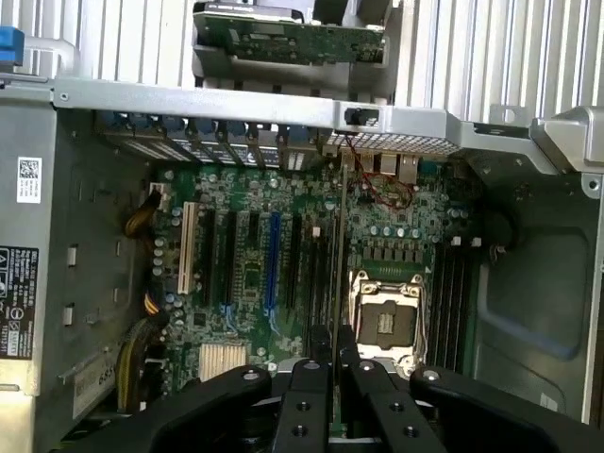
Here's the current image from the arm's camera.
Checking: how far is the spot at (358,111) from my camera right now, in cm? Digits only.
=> 21.3
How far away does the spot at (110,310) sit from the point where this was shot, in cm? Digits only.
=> 29.5
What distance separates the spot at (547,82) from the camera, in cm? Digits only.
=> 39.4
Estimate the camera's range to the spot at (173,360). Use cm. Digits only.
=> 36.1
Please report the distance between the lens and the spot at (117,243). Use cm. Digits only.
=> 29.7
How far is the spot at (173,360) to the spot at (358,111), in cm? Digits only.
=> 29.0
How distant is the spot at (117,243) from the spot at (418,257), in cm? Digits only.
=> 27.2
